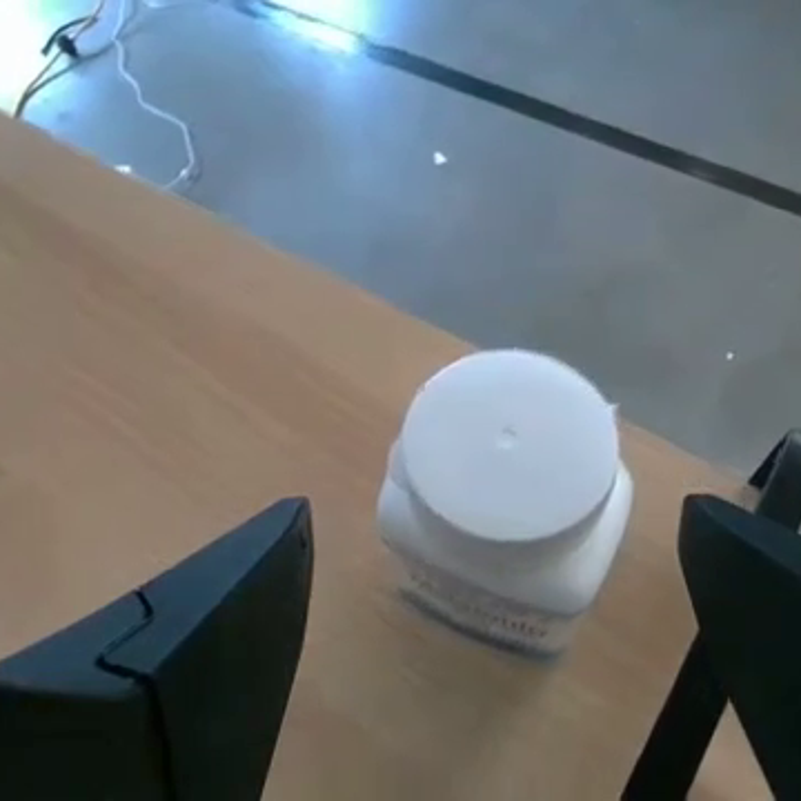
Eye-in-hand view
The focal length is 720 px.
> How much approach distance remains between the fingertips and the white-capped bottle?
13 millimetres
